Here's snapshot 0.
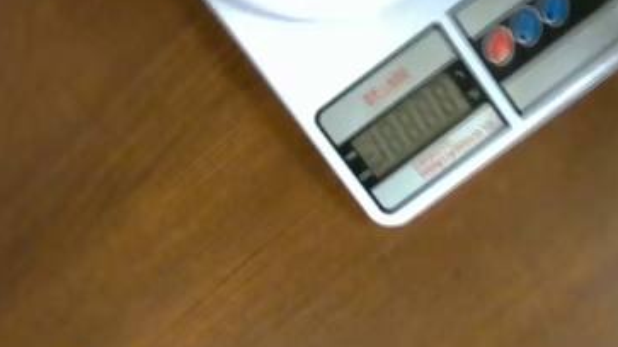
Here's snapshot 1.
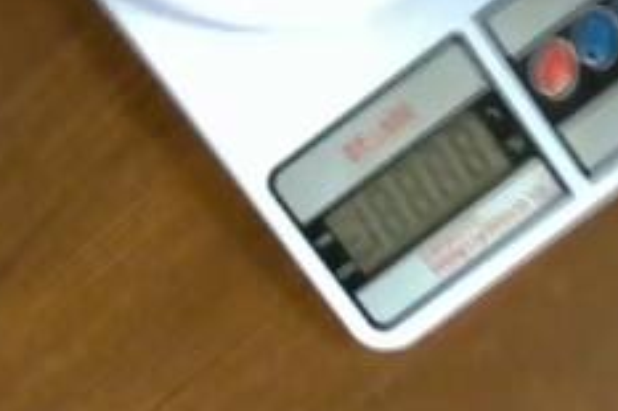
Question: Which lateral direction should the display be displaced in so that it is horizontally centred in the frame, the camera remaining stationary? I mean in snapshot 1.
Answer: left

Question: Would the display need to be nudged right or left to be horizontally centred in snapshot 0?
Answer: left

